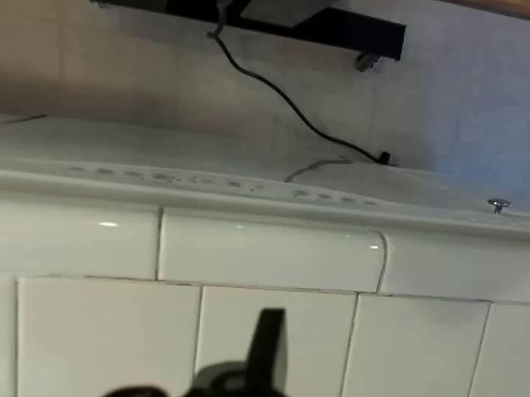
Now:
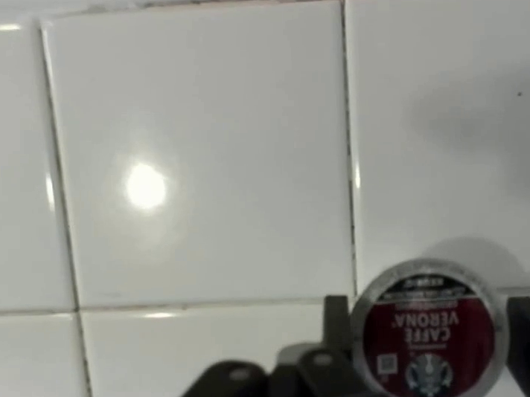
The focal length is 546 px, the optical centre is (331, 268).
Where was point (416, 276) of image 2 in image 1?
out of view
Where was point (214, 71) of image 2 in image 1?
[124, 314]
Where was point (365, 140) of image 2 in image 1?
[205, 354]
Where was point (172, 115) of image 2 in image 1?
[95, 334]
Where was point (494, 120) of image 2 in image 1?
hidden
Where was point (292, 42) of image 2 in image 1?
[172, 305]
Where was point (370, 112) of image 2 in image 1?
[210, 341]
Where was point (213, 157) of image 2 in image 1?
[117, 357]
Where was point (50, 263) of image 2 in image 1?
out of view
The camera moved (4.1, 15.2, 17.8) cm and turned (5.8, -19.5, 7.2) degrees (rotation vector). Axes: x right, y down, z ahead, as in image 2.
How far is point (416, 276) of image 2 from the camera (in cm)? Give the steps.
Match in image 1: out of view, so can't triangulate
Depth by eye ≈ 16.8 cm
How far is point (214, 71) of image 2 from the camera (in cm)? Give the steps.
Match in image 1: (124, 314)
Lens distortion: small
With the camera's turn undone = (124, 314) rotated by (-5.8, 19.5, -7.2) degrees = (327, 379)
Shift in y = 379 - 71 = 308 px
Pixels from centre = 379 - 268 = 111 px
Depth = (focal length * move down - pixels from centre * move ahead) / shift = (546 * 15.2 - 111 * 17.8) / 308 = (8299.2 - 1975.8) / 308 = 6323.4 / 308 = 20.5 cm
